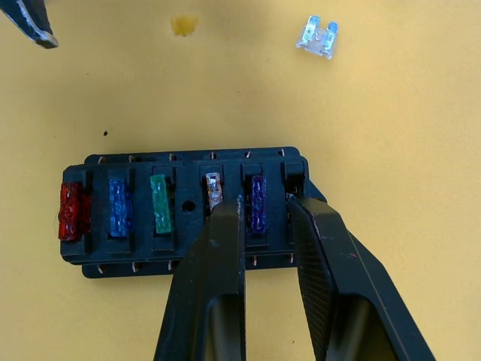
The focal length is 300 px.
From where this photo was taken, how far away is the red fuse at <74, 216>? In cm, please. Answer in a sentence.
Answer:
It's roughly 10.0 centimetres from the lens.
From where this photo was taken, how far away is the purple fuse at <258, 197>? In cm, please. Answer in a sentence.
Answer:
It's roughly 10.7 centimetres from the lens.
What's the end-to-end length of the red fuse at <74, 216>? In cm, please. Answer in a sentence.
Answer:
I'd say 2.0 centimetres.
